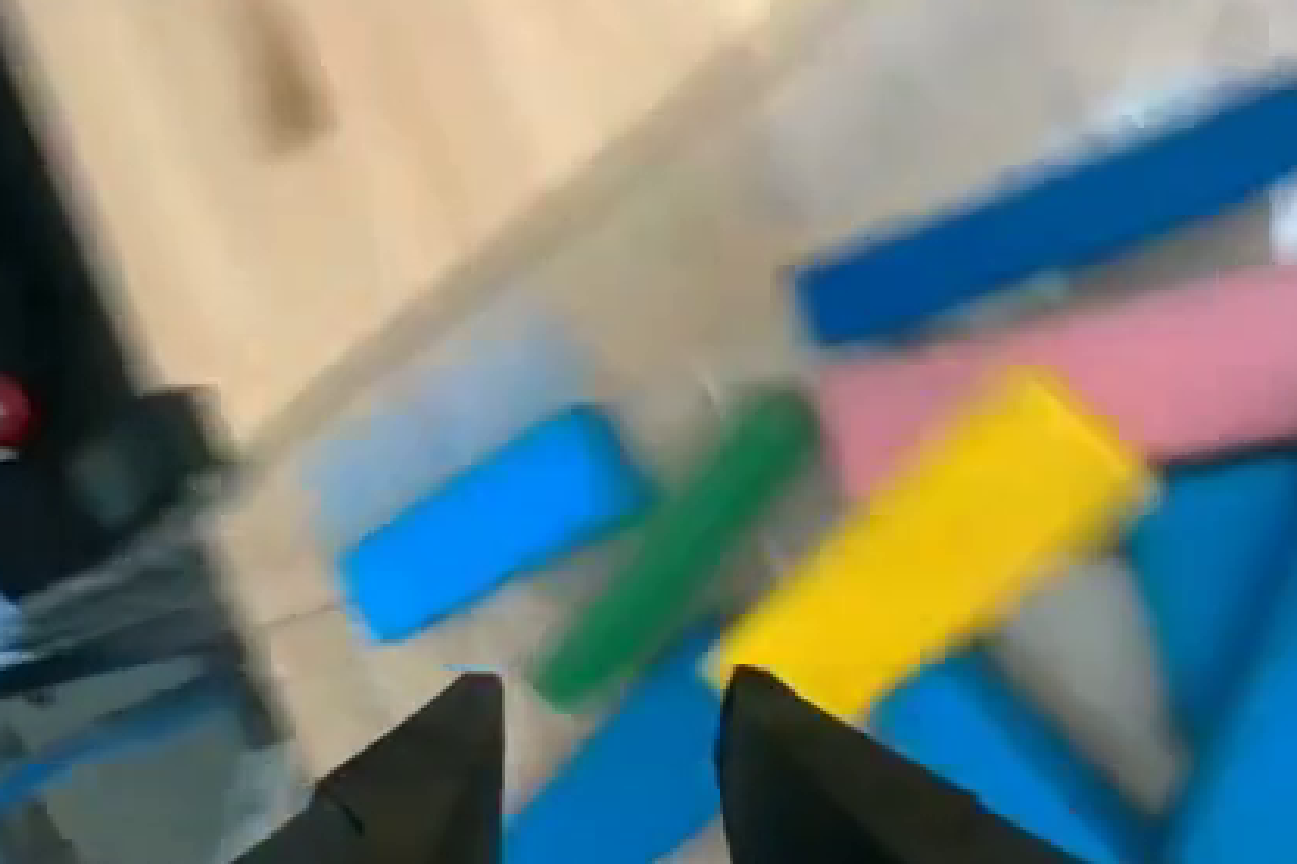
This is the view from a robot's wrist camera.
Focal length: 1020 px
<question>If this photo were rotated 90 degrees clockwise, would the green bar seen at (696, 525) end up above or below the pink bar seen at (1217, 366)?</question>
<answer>above</answer>
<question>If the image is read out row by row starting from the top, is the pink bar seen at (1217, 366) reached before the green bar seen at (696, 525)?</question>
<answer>yes</answer>
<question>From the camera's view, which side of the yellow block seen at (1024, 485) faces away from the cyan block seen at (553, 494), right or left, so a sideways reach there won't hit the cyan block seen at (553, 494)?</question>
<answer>right</answer>
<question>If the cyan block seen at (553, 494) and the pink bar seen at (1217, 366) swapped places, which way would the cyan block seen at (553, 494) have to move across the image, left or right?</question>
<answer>right</answer>
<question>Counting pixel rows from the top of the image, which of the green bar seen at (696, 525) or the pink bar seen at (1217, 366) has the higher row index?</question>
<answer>the green bar</answer>
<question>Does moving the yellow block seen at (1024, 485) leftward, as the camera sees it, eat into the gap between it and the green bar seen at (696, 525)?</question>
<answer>yes</answer>
